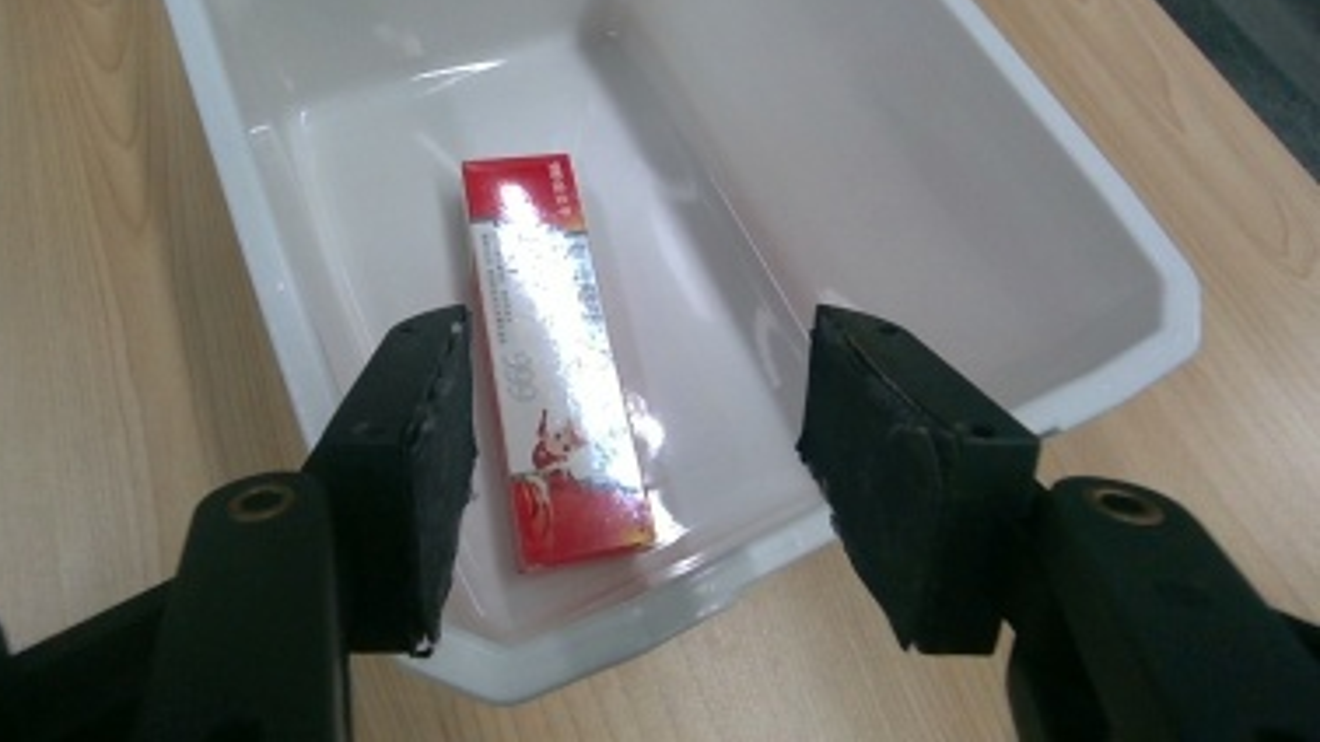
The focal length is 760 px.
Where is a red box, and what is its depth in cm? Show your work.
Position in the image: (558, 358)
Endpoints: (510, 157), (590, 559)
Size in the image = √((590 − 510)² + (559 − 157)²) = 410 px
Real size ≈ 14.3 cm
Depth = focal length × real size ÷ size in the image = 760 × 14.3 ÷ 410 = 26.5 cm
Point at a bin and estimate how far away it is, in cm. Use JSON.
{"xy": [814, 113], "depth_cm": 25.3}
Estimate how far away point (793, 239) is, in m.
0.288
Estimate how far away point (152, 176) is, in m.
0.291
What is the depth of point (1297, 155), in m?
1.284
